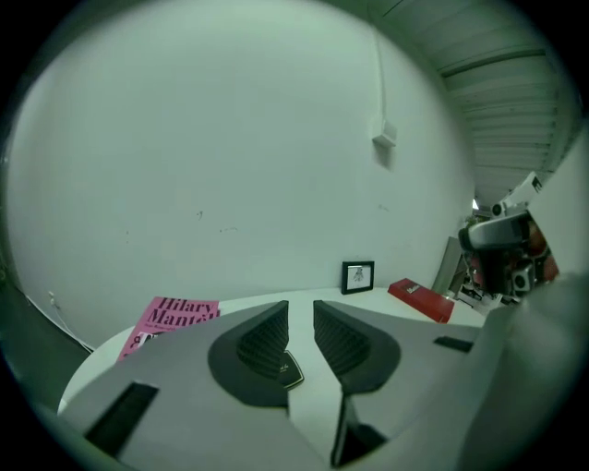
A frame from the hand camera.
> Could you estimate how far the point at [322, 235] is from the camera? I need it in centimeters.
42.1cm
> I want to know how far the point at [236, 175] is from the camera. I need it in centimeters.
31.6cm
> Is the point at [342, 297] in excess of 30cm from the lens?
Yes
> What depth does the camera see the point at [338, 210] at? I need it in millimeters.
415mm
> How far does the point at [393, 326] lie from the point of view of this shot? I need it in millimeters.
52mm
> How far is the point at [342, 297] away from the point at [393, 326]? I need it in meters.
0.424m
